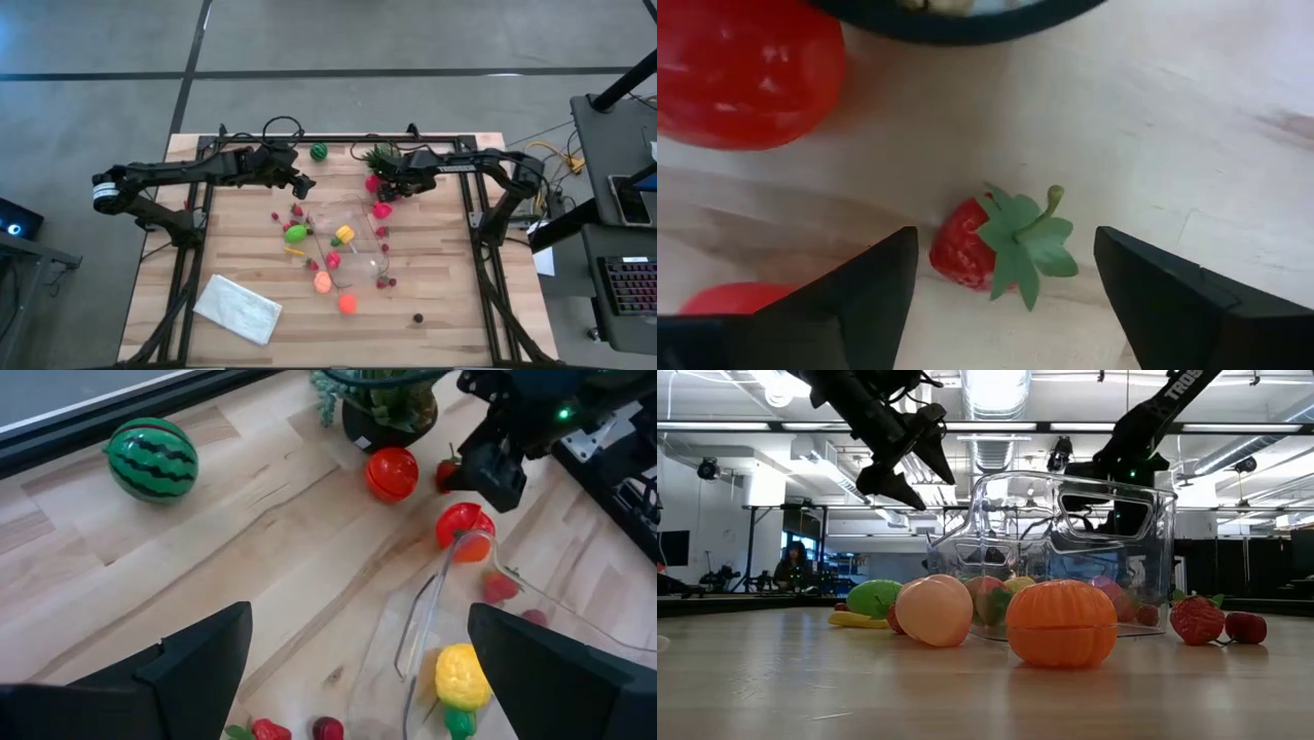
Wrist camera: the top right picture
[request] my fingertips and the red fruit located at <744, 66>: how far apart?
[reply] 8.5 cm
